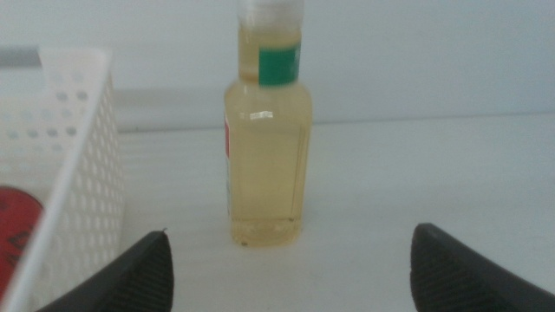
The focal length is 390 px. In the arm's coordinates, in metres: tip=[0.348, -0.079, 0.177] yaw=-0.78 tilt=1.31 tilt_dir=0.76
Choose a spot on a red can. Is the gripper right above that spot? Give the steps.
Red can: pixel (16, 234)
Spot straight below the gripper: below the picture
Error right in the picture ≈ -0.161 m
Error up in the picture ≈ 0.096 m
Picture right, in the arm's axes = (cos(yaw), sin(yaw)) = (cos(-0.78), sin(-0.78)) = (0.711, -0.703)
Picture up, in the arm's axes = (-sin(yaw), cos(yaw)) = (0.703, 0.711)
Move = error right * picture right + error up * picture up = -0.161 * (0.711, -0.703) + 0.096 * (0.703, 0.711) = (-0.047, 0.181) m
Target = tip + move = (0.348, -0.079) + (-0.047, 0.181) = (0.301, 0.102) m
Distance to move = sqrt((-0.047)^2 + 0.181^2) = 0.187 m
Lined up (within 0.02 m)? 0.187 >= 0.02, so no
